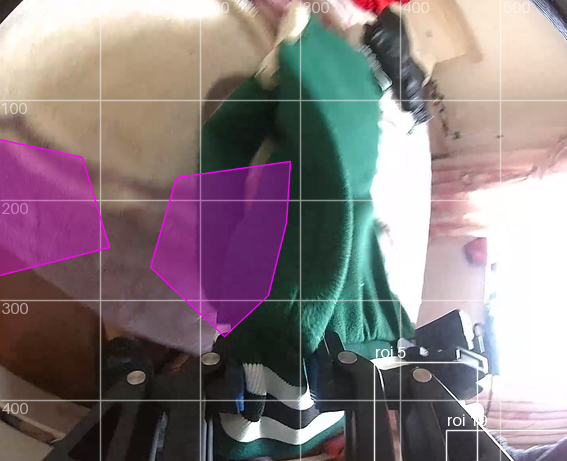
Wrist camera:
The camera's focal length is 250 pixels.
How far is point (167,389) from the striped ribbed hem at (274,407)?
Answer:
~47 mm
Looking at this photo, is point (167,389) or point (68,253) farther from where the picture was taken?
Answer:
point (68,253)
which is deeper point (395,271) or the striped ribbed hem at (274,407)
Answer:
point (395,271)
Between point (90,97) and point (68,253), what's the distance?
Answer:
~147 mm
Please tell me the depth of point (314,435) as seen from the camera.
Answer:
~87 mm
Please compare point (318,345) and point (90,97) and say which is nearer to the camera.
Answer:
point (318,345)
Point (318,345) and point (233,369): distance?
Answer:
~35 mm
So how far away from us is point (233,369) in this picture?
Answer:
~74 mm
